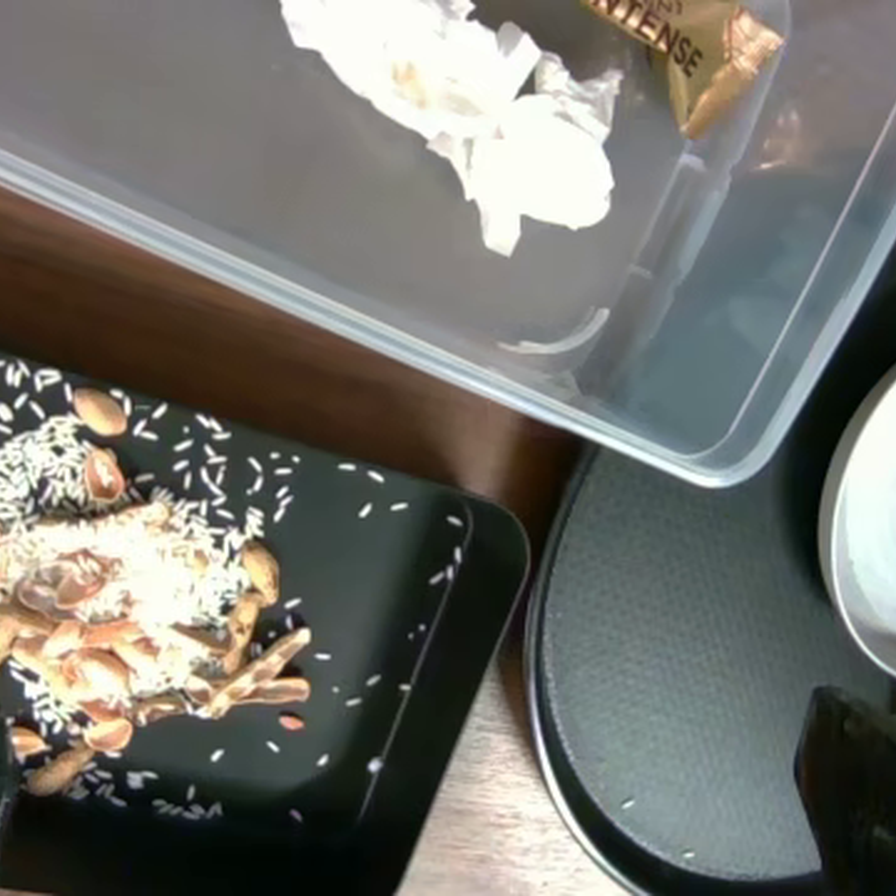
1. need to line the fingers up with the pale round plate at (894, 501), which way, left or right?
Right, I think.
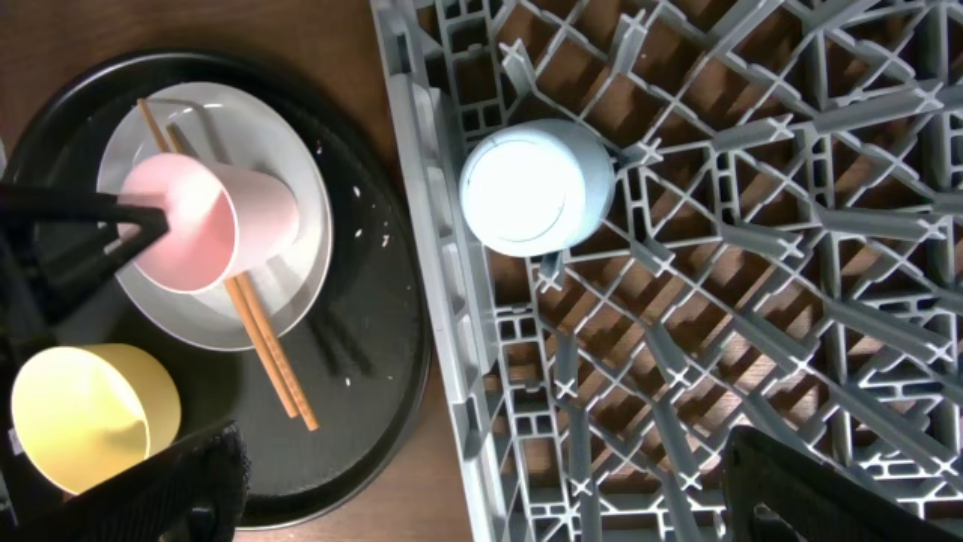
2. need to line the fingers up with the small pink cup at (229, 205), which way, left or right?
Left, I think.
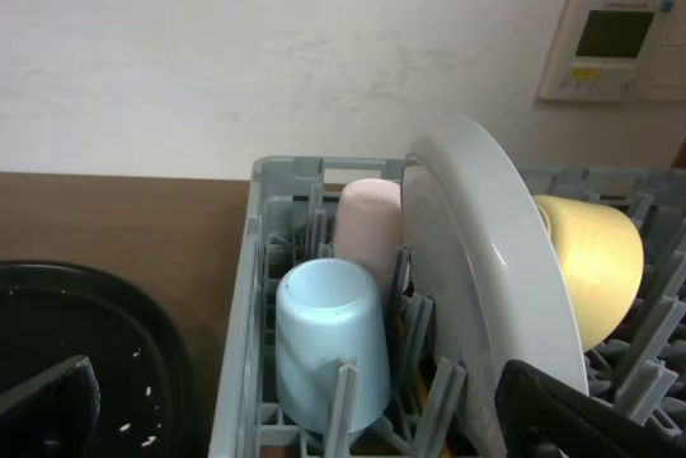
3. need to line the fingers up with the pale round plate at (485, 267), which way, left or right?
Right, I think.
